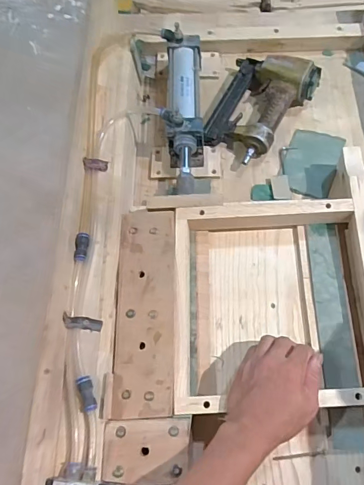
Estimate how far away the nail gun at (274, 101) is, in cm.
71.5
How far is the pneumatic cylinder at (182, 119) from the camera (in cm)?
69.3
